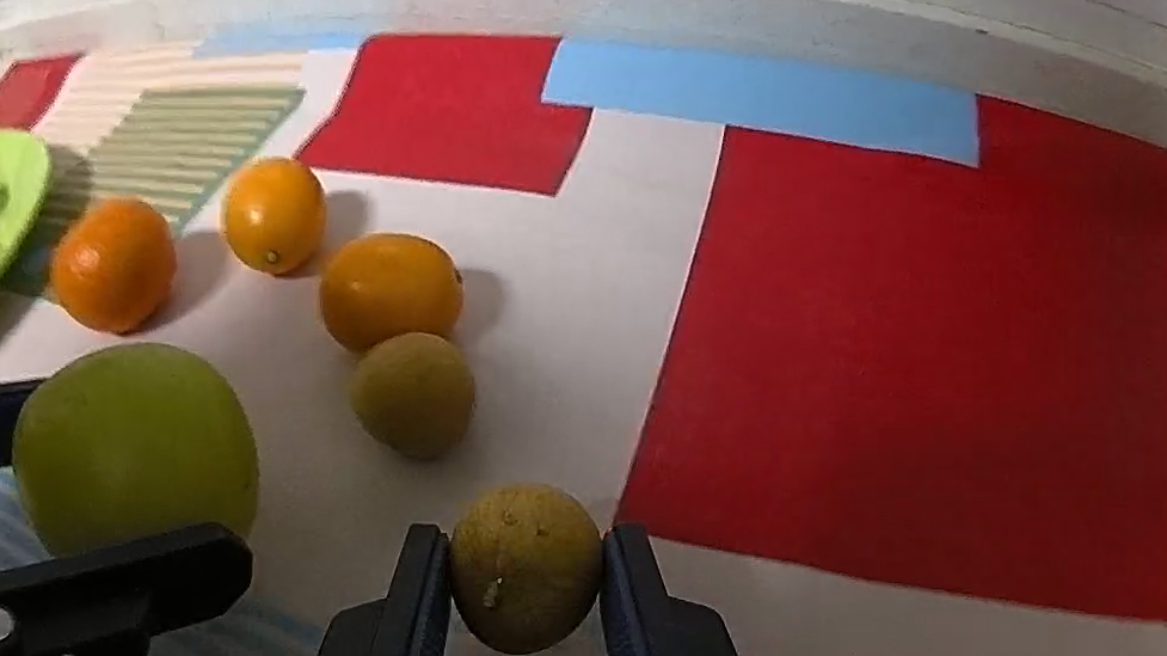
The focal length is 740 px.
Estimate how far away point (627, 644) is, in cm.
9.1
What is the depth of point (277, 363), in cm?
19.2
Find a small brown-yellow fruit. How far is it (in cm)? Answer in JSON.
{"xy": [523, 557], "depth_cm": 10.6}
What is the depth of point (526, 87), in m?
0.26
